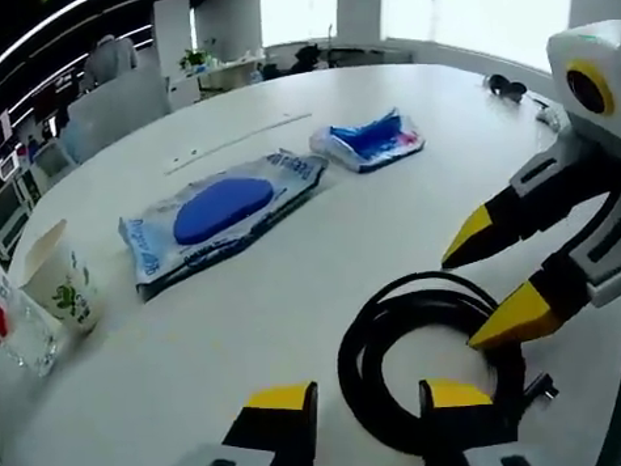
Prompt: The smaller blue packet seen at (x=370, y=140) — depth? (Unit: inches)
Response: about 13.5 in

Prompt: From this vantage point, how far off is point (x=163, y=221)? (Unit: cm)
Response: about 26.4 cm

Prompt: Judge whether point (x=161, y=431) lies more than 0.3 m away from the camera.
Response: no

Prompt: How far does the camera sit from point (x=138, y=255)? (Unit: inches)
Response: about 8.5 in

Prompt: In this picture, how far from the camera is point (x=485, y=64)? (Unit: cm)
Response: about 163.6 cm

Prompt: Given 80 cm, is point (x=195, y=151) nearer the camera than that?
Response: yes

